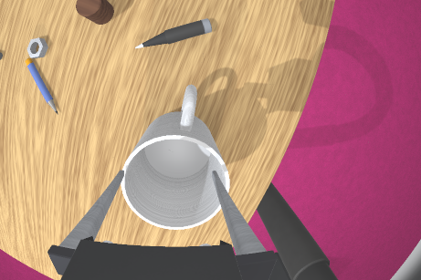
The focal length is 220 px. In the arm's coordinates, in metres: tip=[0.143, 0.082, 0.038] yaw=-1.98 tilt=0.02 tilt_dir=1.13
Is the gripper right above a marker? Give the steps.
Marker: pixel (179, 33)
Going straight down, the gripper lands at: (173, 136)
Error right in the picture ≈ 0.007 m
Error up in the picture ≈ 0.122 m
Picture right, in the arm's axes = (cos(yaw), sin(yaw)) = (cos(-1.98), sin(-1.98)) = (-0.398, -0.917)
Picture up, in the arm's axes = (-sin(yaw), cos(yaw)) = (0.917, -0.398)
Move = error right · picture right + error up · picture up = 0.007 · (-0.398, -0.917) + 0.122 · (0.917, -0.398) = (0.109, -0.055) m
Goal = tip + move = (0.143, 0.082) + (0.109, -0.055) = (0.252, 0.027) m
Distance to move = √(0.109² + (-0.055)²) = 0.122 m
Lined up (within 0.02 m)? 0.122 ≥ 0.02, so no
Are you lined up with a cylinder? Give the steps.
Cylinder: pixel (94, 7)
Going straight down, the gripper lands at: (173, 136)
Error right in the picture ≈ -0.082 m
Error up in the picture ≈ 0.149 m
Picture right, in the arm's axes = (cos(yaw), sin(yaw)) = (cos(-1.98), sin(-1.98)) = (-0.398, -0.917)
Picture up, in the arm's axes = (-sin(yaw), cos(yaw)) = (0.917, -0.398)
Move = error right · picture right + error up · picture up = -0.082 · (-0.398, -0.917) + 0.149 · (0.917, -0.398) = (0.169, 0.016) m
Goal = tip + move = (0.143, 0.082) + (0.169, 0.016) = (0.312, 0.098) m
Distance to move = √(0.169² + 0.016²) = 0.170 m
Lined up (within 0.02 m)? 0.170 ≥ 0.02, so no
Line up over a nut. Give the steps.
Nut: pixel (34, 47)
Going straight down, the gripper lands at: (173, 136)
Error right in the picture ≈ -0.194 m
Error up in the picture ≈ 0.122 m
Picture right, in the arm's axes = (cos(yaw), sin(yaw)) = (cos(-1.98), sin(-1.98)) = (-0.398, -0.917)
Picture up, in the arm's axes = (-sin(yaw), cos(yaw)) = (0.917, -0.398)
Move = error right · picture right + error up · picture up = -0.194 · (-0.398, -0.917) + 0.122 · (0.917, -0.398) = (0.189, 0.129) m
Goal = tip + move = (0.143, 0.082) + (0.189, 0.129) = (0.332, 0.211) m
Distance to move = √(0.189² + 0.129²) = 0.229 m
Lined up already (within 0.02 m)? 0.229 ≥ 0.02, so no
